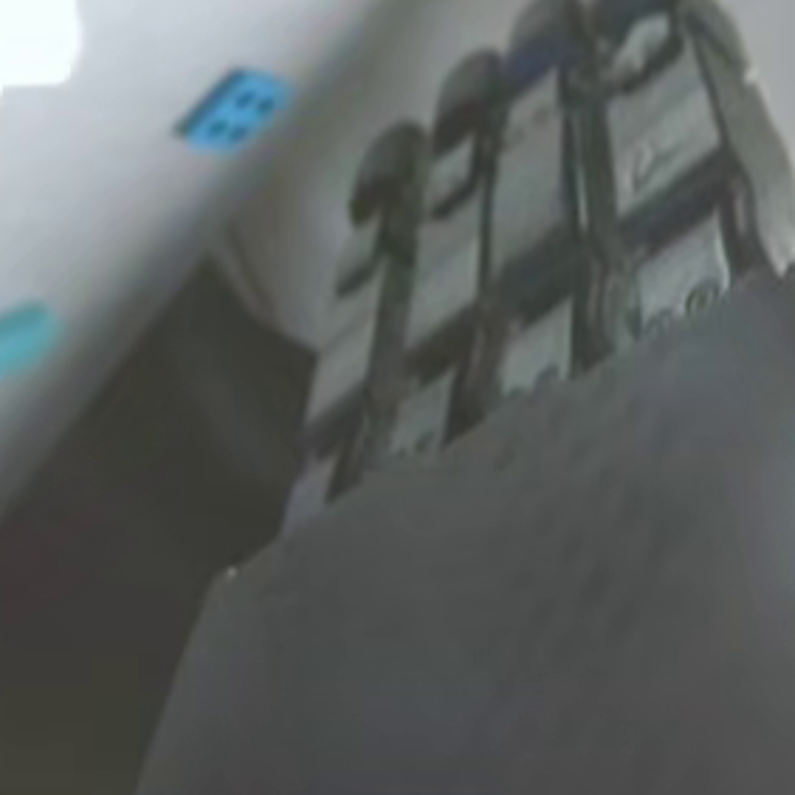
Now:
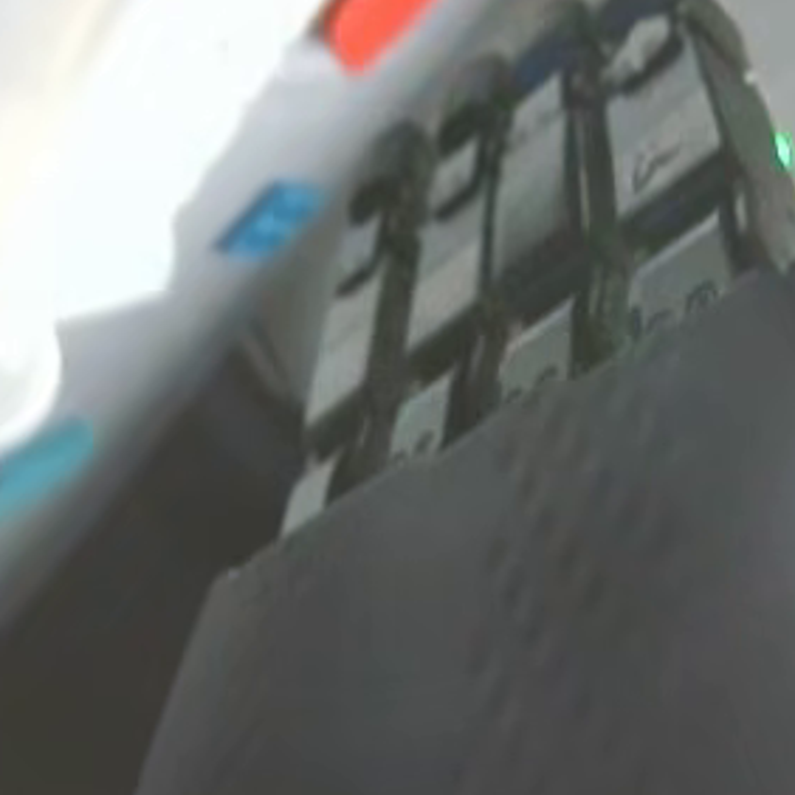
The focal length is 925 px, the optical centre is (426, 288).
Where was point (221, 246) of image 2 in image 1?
[181, 132]
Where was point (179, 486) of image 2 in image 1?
[150, 398]
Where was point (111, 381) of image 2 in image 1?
[72, 268]
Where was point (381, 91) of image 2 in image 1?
out of view
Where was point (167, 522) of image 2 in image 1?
[138, 434]
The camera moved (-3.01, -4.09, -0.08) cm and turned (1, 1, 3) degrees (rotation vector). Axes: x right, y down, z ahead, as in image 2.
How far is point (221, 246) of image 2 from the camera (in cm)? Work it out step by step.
In image 1: (181, 132)
Lens distortion: small
With the camera's turn undone = (181, 132) rotated by (-1, -1, -3) degrees = (157, 161)
Parallax in y = 161 − 246 = -85 px
Pixels from centre = 161 − 288 = -127 px
Depth = (focal length × move down − pixels from centre × move ahead) / parallax = (925 × (-4.09) − (-127) × (-0.08)) / (-85) = (-3783.25 − 10.16) / (-85) = -3793.41 / (-85) = 44.6 cm
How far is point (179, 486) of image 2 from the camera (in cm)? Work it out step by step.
In image 1: (150, 398)
Lens distortion: small
With the camera's turn undone = (150, 398) rotated by (-1, -1, -3) degrees = (138, 430)
Parallax in y = 430 − 486 = -56 px
Pixels from centre = 430 − 288 = 142 px
Depth = (focal length × move down − pixels from centre × move ahead) / parallax = (925 × (-4.09) − 142 × (-0.08)) / (-56) = (-3783.25 − (-11.36)) / (-56) = -3771.89 / (-56) = 67.4 cm
